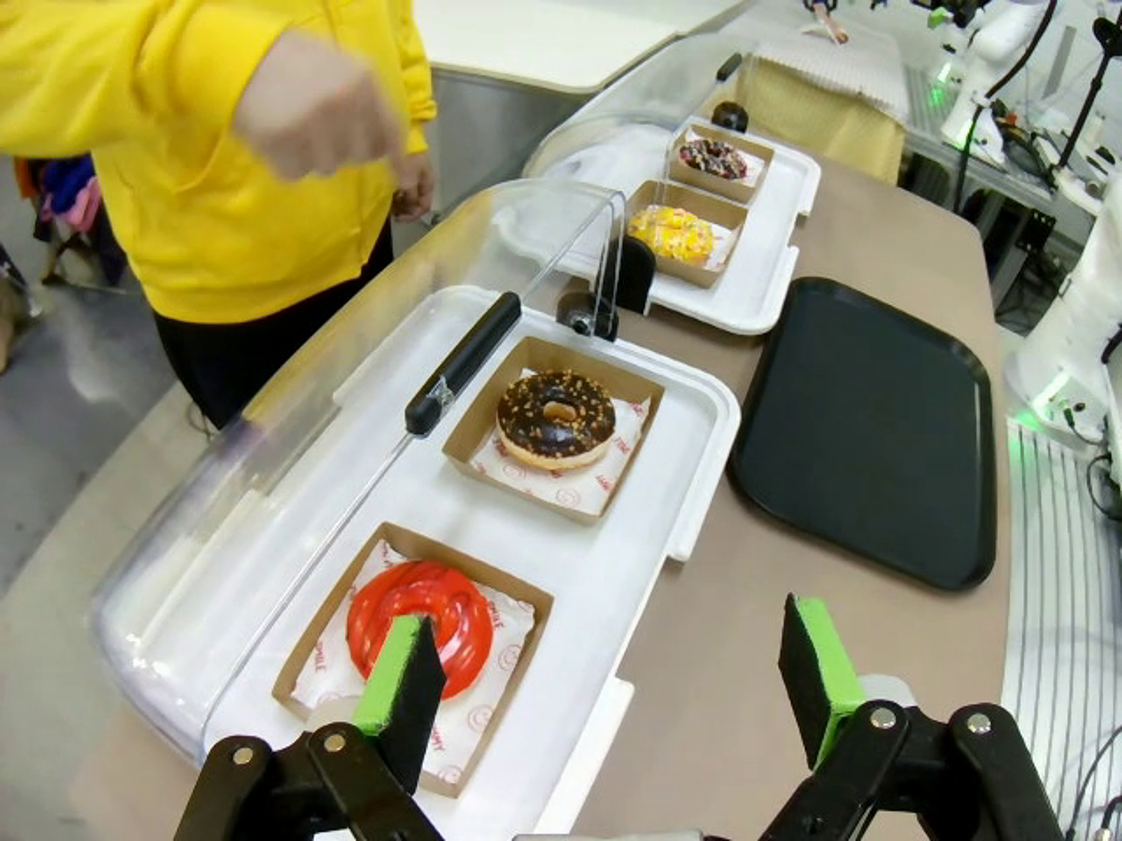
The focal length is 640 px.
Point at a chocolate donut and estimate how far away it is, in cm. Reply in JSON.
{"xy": [554, 412], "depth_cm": 49.8}
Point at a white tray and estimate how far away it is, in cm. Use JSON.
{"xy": [598, 570], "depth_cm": 44.6}
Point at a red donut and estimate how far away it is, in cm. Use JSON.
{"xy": [426, 587], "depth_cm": 38.6}
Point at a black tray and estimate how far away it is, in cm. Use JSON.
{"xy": [866, 430], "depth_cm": 55.2}
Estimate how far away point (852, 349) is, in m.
0.622
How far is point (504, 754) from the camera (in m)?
0.359
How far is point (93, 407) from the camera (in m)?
1.538
